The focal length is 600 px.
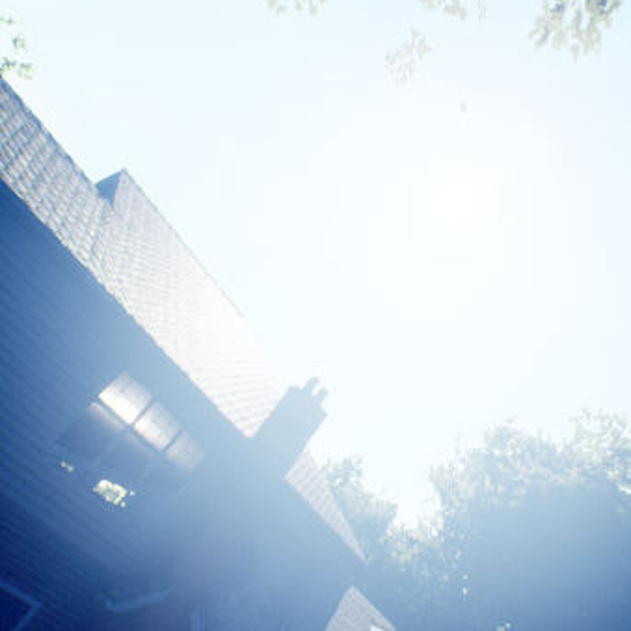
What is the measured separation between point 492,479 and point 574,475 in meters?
14.6

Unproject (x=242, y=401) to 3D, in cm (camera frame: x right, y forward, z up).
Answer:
(-164, 1493, -206)

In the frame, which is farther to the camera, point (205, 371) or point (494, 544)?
point (494, 544)

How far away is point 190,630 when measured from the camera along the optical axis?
12.5m

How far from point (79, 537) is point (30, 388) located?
114 inches

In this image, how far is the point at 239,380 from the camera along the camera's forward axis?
15632mm

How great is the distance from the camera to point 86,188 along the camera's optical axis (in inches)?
537

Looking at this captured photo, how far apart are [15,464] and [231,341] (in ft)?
23.0

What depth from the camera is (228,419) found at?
1311cm

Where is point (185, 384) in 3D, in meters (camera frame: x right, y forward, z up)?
(-2.48, 12.48, -1.36)

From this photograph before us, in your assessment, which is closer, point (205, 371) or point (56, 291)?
point (56, 291)

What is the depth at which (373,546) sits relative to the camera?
64.0 metres

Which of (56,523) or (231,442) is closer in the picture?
(56,523)

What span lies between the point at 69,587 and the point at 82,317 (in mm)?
4804

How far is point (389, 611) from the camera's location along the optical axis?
60945 mm

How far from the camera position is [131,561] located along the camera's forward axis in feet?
40.4

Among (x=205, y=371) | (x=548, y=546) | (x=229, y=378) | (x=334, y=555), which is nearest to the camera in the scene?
(x=205, y=371)

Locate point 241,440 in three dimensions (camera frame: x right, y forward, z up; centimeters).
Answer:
(-151, 1342, -270)

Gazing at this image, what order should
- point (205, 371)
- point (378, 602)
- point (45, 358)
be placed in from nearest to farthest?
1. point (45, 358)
2. point (205, 371)
3. point (378, 602)

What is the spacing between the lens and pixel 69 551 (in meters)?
11.5

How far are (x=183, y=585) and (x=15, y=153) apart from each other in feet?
28.2

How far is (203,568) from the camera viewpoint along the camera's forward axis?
12702mm

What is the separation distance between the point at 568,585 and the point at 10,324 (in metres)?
42.3
